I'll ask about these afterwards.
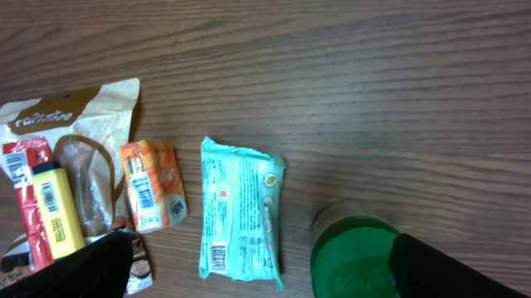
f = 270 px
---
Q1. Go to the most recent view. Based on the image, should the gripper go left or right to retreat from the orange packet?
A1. Right.

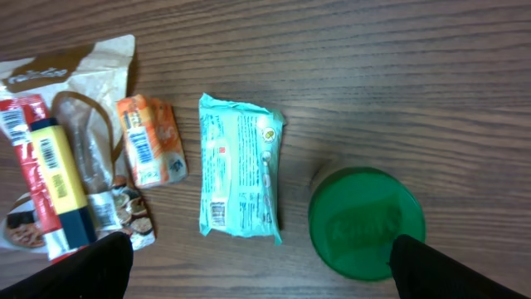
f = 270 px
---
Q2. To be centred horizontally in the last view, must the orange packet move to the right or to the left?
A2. Right.

